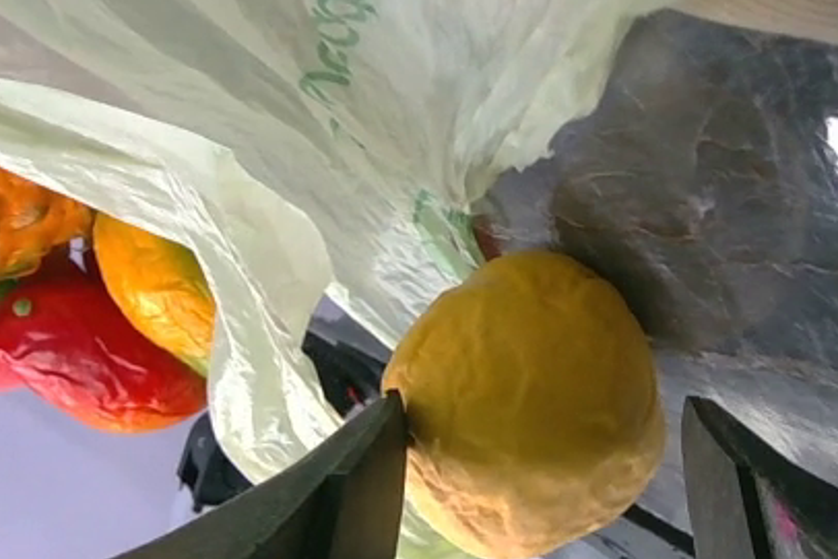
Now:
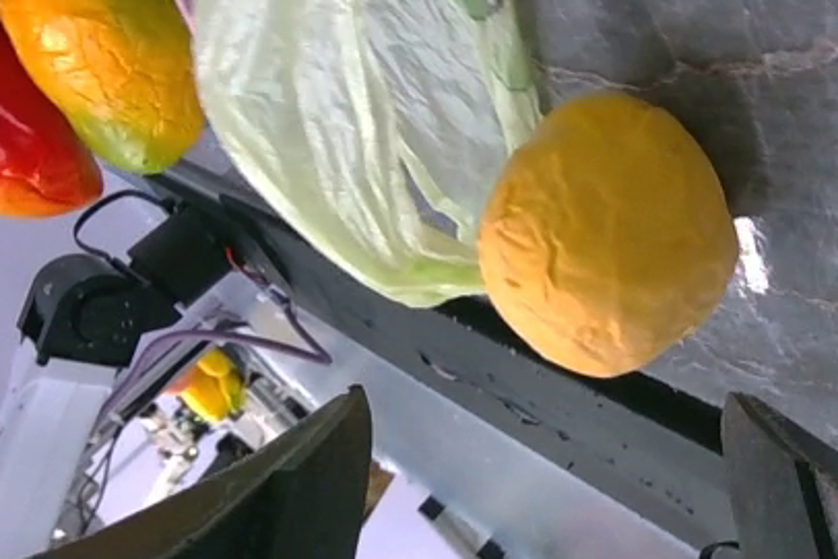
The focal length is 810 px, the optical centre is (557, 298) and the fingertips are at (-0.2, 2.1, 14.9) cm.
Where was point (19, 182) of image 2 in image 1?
[141, 409]
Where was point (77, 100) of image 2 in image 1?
[175, 345]
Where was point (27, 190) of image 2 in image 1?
[150, 413]
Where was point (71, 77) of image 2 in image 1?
[166, 331]
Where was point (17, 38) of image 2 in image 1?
[122, 305]
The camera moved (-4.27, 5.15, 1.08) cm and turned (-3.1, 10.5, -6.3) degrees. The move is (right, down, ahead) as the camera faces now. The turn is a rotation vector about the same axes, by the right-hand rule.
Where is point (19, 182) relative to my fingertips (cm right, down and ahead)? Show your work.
Same point in image 1: (141, 409)
Lens distortion: small
Corrected for the turn = (141, 409) rotated by (3.1, -10.5, 6.3) degrees = (-75, 315)
Shift in y = 315 - 182 = 133 px
Pixels from centre = 315 - 298 = 17 px
Depth = (focal length * move down - pixels from centre * move ahead) / shift = (810 * 5.15 - 17 * 1.08) / 133 = (4171.5 - 18.36) / 133 = 4153.14 / 133 = 31.2 cm
Right of the camera: about -21.0 cm
Down from the camera: about -4.5 cm
Offset = (right, down, depth) - fingertips = (-21.0, -4.5, 31.2) - (-0.2, 2.1, 14.9) = (-20.8, -6.6, 16.3) cm
Between the fingers? no
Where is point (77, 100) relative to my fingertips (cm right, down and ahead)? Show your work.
Same point in image 1: (175, 345)
Lens distortion: small
Corrected for the turn = (175, 345) rotated by (3.1, -10.5, 6.3) degrees = (-26, 248)
Shift in y = 248 - 100 = 148 px
Pixels from centre = 248 - 298 = -50 px
Depth = (focal length * move down - pixels from centre * move ahead) / shift = (810 * 5.15 - (-50) * 1.08) / 148 = (4171.5 - (-54)) / 148 = 4225.5 / 148 = 28.6 cm
Right of the camera: about -17.2 cm
Down from the camera: about -7.1 cm
Offset = (right, down, depth) - fingertips = (-17.2, -7.1, 28.6) - (-0.2, 2.1, 14.9) = (-17.0, -9.2, 13.7) cm
Between the fingers? no
